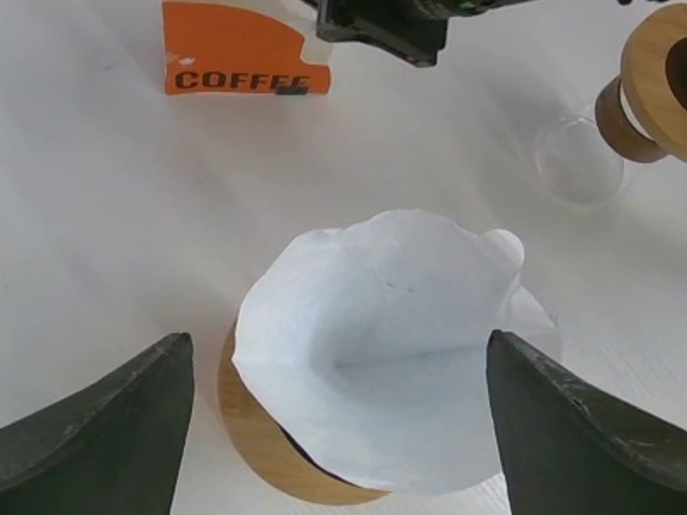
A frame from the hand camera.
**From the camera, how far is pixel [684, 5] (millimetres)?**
about 450 mm

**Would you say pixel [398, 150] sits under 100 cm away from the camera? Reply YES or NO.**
YES

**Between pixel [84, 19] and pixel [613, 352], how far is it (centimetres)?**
about 48.6 cm

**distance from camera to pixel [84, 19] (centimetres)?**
about 50.8 cm

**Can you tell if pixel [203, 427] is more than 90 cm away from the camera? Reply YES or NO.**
NO

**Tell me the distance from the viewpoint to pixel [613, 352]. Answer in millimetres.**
about 524 mm

